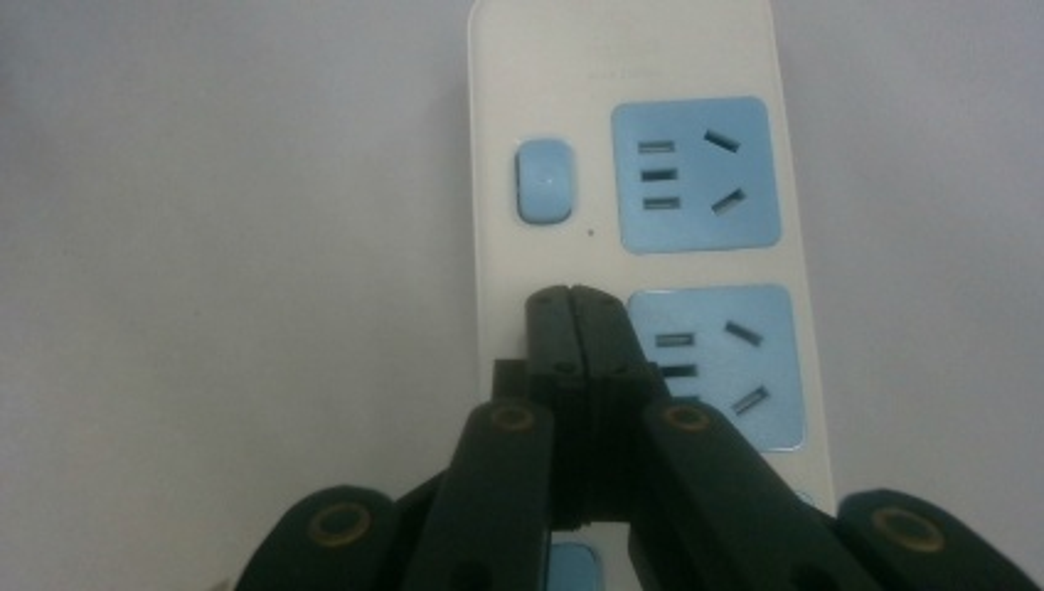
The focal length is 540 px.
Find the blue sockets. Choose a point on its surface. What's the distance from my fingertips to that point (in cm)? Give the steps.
Where the fingertips would meet: at (563, 326), depth: about 11.2 cm
Blue sockets: at (695, 173), depth: about 11.6 cm
Ahead = object depth - fingertip depth = 11.6 - 11.2 = 0.4 cm
Right of the fingertips: about 2.9 cm
Down from the fingertips: about -3.3 cm
Straight-line distance = sqrt(ahead^2 + right^2 + down^2) = sqrt(0.4^2 + 2.9^2 + (-3.3)^2) = 4.4 cm
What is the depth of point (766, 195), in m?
0.12
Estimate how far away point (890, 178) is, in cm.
14.6
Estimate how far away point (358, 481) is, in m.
0.14
